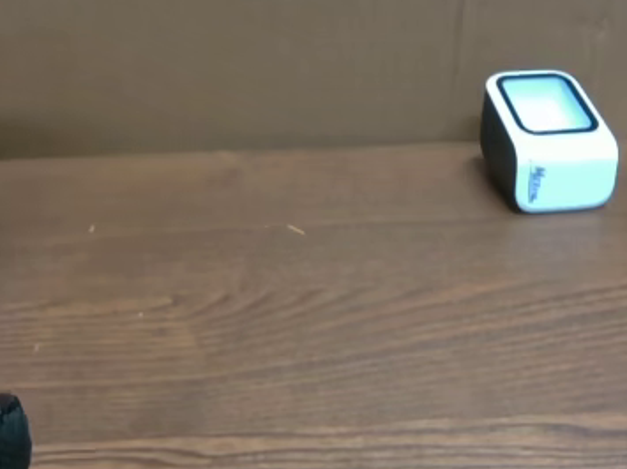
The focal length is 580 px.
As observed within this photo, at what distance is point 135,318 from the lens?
15.16 inches

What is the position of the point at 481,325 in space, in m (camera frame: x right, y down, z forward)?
(0.107, 0.058, 0.364)

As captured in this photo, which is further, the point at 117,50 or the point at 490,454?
the point at 117,50

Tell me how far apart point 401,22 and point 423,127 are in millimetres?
115

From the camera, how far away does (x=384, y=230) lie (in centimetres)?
46.6

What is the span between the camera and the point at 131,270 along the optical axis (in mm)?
434

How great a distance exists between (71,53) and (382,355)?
440 millimetres

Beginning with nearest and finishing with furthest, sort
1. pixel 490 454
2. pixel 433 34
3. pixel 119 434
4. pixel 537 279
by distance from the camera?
pixel 490 454 < pixel 119 434 < pixel 537 279 < pixel 433 34

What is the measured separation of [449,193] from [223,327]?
249mm

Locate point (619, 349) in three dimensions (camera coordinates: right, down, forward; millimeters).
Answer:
(183, 69, 339)

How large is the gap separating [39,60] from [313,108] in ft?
0.913

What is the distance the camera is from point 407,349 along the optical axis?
1.144 ft

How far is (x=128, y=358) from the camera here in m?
0.353

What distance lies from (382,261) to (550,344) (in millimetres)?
133

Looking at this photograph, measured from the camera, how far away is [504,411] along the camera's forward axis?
30.5 centimetres

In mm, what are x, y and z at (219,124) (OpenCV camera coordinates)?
(-100, -118, 612)

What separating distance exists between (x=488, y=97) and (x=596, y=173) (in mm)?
113

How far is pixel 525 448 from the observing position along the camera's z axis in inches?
11.22

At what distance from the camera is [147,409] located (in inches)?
12.51

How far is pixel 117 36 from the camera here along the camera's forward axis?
56.1cm

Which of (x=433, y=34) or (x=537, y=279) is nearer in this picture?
(x=537, y=279)

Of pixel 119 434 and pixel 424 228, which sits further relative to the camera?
pixel 424 228

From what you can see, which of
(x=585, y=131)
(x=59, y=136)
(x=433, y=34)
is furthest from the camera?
(x=59, y=136)
